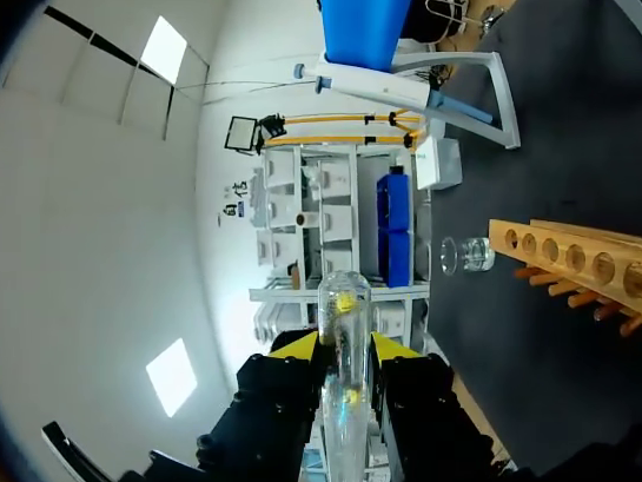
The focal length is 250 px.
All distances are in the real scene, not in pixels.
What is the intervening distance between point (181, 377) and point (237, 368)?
89.0cm

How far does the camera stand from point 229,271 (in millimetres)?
2525

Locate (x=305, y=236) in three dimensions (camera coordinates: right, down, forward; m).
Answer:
(-0.132, -0.041, 2.135)

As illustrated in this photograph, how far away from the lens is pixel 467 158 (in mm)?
419

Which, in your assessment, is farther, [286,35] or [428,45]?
[286,35]

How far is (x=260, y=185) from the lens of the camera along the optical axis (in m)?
2.383

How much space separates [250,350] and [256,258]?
3.618ft

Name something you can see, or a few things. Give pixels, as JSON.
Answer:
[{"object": "tube", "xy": [344, 416]}]

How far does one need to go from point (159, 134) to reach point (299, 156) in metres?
1.367

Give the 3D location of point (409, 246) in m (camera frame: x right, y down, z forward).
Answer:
(0.647, 0.042, 1.748)

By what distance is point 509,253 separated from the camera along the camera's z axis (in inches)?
7.82

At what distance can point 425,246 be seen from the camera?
200.6 centimetres

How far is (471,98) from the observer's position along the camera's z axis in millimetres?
354

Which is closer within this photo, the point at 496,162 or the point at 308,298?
the point at 496,162

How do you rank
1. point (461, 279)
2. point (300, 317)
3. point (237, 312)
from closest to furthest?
point (461, 279) → point (300, 317) → point (237, 312)

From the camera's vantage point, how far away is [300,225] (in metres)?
1.684

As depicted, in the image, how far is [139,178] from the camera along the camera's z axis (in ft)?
5.233

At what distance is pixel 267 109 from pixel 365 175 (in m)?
1.239
